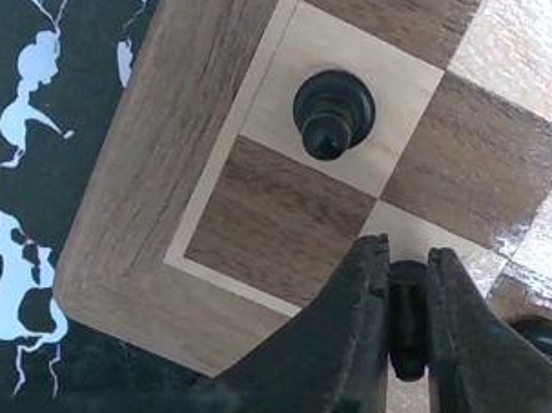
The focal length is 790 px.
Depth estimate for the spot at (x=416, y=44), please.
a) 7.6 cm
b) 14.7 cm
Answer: b
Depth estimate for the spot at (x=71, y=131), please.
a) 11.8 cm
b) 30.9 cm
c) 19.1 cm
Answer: c
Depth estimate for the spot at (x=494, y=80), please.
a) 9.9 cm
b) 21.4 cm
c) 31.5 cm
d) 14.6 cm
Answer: d
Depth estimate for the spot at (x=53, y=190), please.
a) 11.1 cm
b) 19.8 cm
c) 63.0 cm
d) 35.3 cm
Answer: b
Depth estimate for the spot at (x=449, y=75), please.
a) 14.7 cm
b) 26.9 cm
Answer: a
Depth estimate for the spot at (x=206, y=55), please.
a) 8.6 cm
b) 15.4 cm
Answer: b
